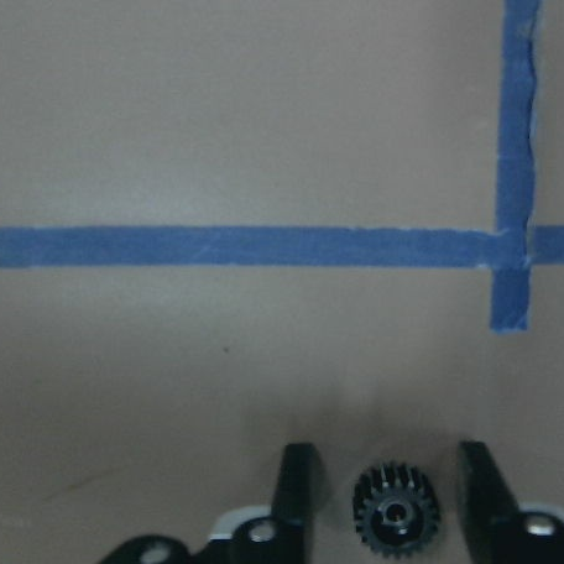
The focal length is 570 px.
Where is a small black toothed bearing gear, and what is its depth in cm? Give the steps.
Location: (395, 502)
Edge pixels: (353, 516), (437, 504)
Apparent span = √((437 − 353)² + (516 − 504)²) = 85 px
Actual span ≈ 2.2 cm
Distance from the camera = focal length × actual span / apparent span = 570 × 2.2 / 85 = 14.8 cm
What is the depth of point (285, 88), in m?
0.139
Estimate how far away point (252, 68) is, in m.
0.139
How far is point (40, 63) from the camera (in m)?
0.137
